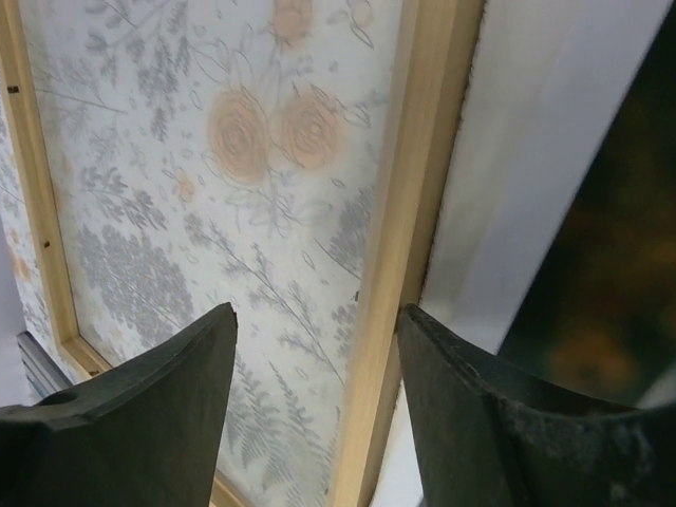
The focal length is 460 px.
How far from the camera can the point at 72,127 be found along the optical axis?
0.953 ft

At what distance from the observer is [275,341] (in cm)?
21.8

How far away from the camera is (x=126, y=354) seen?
34.9 cm

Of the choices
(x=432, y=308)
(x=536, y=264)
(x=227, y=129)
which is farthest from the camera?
(x=227, y=129)

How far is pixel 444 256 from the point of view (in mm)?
146

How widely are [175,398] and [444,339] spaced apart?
0.06 metres

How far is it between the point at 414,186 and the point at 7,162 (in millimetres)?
422

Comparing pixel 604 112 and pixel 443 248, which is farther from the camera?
pixel 443 248

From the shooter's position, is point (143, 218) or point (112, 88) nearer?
point (112, 88)

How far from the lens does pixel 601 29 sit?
0.339 ft

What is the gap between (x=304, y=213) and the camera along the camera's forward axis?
0.593 feet

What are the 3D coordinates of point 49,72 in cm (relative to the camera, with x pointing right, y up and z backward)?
(-18.9, 11.8, -28.9)

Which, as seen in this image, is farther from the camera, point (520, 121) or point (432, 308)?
point (432, 308)

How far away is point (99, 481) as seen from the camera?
59mm

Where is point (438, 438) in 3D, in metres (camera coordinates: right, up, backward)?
(0.022, -0.041, -0.102)

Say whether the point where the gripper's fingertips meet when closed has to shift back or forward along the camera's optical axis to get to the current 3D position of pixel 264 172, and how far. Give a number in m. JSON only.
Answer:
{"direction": "forward", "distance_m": 0.039}

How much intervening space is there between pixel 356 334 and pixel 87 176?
23.0cm

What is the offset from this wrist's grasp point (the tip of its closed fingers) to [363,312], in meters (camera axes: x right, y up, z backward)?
(0.017, -0.001, -0.016)

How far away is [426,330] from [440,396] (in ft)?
0.07

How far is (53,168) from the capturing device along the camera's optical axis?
0.33 m

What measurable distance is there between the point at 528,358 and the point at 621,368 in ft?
0.08

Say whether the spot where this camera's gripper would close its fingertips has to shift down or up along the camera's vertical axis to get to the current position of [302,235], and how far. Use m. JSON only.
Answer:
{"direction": "up", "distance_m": 0.027}

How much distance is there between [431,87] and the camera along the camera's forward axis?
12.5 cm

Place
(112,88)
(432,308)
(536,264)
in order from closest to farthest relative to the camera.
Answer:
(536,264) < (432,308) < (112,88)

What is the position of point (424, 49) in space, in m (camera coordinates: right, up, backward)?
(0.023, 0.055, -0.124)

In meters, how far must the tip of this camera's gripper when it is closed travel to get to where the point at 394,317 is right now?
0.03

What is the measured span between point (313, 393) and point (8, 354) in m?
0.58
